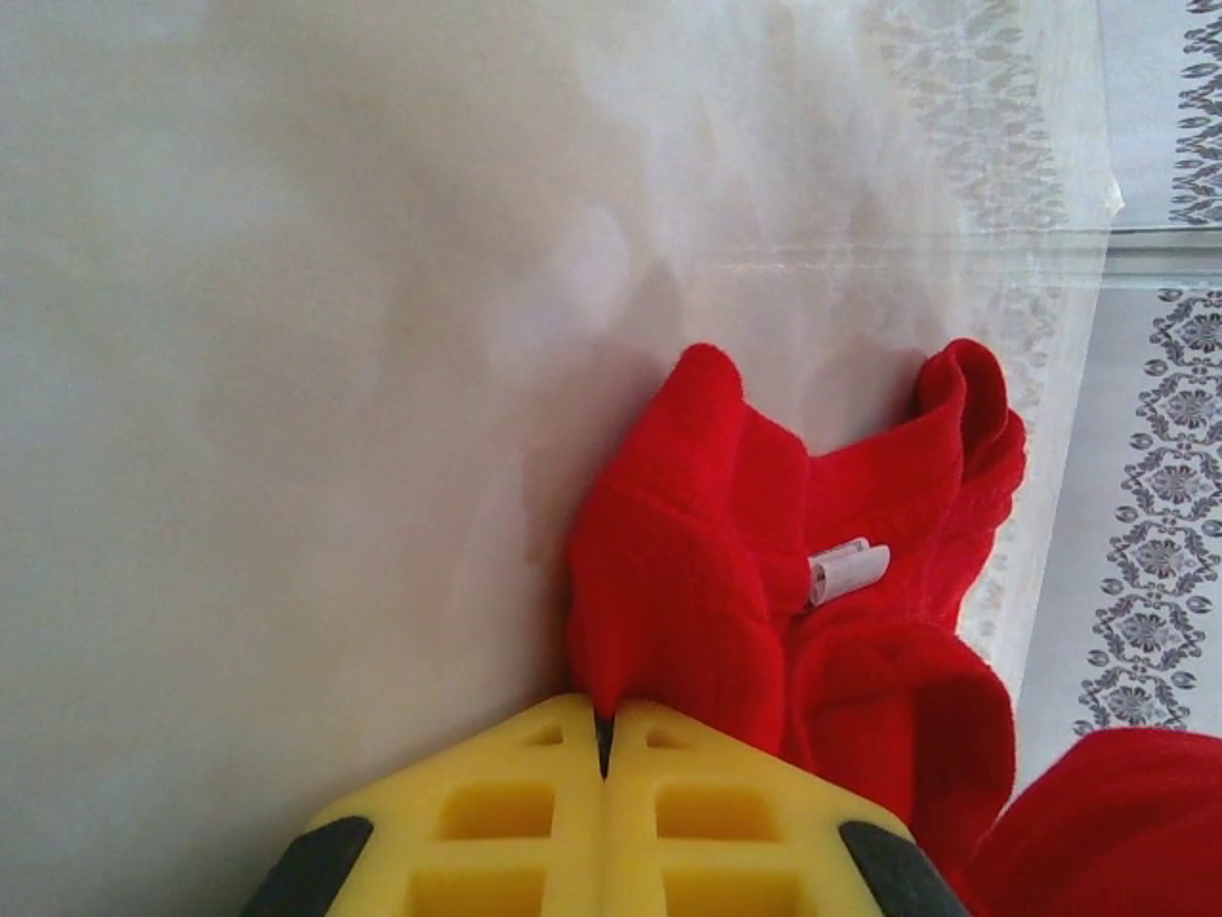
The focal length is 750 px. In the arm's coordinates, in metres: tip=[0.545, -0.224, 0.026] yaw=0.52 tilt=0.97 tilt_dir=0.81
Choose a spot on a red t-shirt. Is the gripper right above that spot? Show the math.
Red t-shirt: pixel (726, 554)
Going straight down, the gripper lands at: (571, 725)
Error right in the picture ≈ 0.008 m
Error up in the picture ≈ 0.024 m
Picture right, in the arm's axes = (cos(yaw), sin(yaw)) = (cos(0.52), sin(0.52)) = (0.868, 0.497)
Picture up, in the arm's axes = (-sin(yaw), cos(yaw)) = (-0.497, 0.868)
Move = error right × picture right + error up × picture up = 0.008 × (0.868, 0.497) + 0.024 × (-0.497, 0.868) = (-0.005, 0.025) m
Goal = tip + move = (0.545, -0.224) + (-0.005, 0.025) = (0.540, -0.199) m
Distance to move = √((-0.005)² + 0.025²) = 0.025 m
Lined up (within 0.02 m)? 0.025 ≥ 0.02, so no
